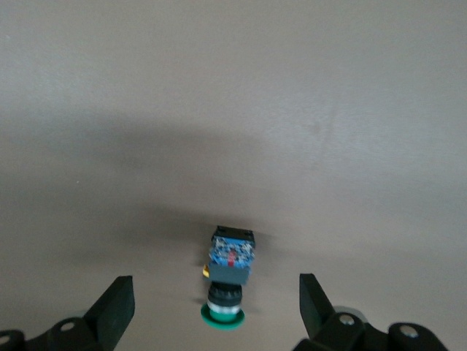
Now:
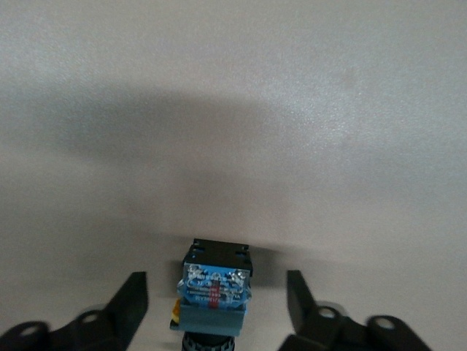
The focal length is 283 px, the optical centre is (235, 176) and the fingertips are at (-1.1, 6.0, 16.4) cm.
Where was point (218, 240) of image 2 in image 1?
[232, 226]
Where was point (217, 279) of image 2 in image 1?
[234, 247]
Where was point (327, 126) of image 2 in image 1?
[303, 156]
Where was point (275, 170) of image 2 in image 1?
[267, 181]
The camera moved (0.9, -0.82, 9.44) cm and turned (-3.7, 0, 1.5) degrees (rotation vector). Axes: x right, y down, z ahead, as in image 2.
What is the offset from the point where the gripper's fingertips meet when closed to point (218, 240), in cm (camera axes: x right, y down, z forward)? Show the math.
Same point in image 1: (232, 226)
Lens distortion: small
With the camera's turn undone = (232, 226) rotated by (3.7, 0, -1.5) degrees = (233, 207)
Parallax in y = 207 - 240 = -33 px
Pixels from centre = 207 - 176 = 31 px
Depth = (focal length · move down - pixels from centre · move ahead) / parallax = (283 · (-0.82) - 31 · 9.44) / (-33) = (-232.06 - 292.64) / (-33) = -524.7 / (-33) = 15.9 cm
Right of the camera = (x - centre x) · depth / focal length = (218 - 235) · 15.9 / 283 = -1.0 cm
Down from the camera = (y - centre y) · depth / focal length = (240 - 176) · 15.9 / 283 = 3.6 cm
From the fingertips = (right, down, depth) - fingertips = (-1.0, 3.6, 15.9) - (-1.1, 6.0, 16.4) = (0.1, -2.4, -0.5) cm
Between the fingers? no
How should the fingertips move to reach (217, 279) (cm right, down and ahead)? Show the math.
Same point in image 1: (234, 247)
Lens distortion: small
With the camera's turn undone = (234, 247) rotated by (3.7, 0, -1.5) degrees = (236, 228)
Parallax in y = 228 - 279 = -51 px
Pixels from centre = 228 - 176 = 52 px
Depth = (focal length · move down - pixels from centre · move ahead) / parallax = (283 · (-0.82) - 52 · 9.44) / (-51) = (-232.06 - 490.88) / (-51) = -722.94 / (-51) = 14.2 cm
Right of the camera = (x - centre x) · depth / focal length = (217 - 235) · 14.2 / 283 = -0.9 cm
Down from the camera = (y - centre y) · depth / focal length = (279 - 176) · 14.2 / 283 = 5.2 cm
From the fingertips = (right, down, depth) - fingertips = (-0.9, 5.2, 14.2) - (-1.1, 6.0, 16.4) = (0.2, -0.8, -2.2) cm
Between the fingers? maybe
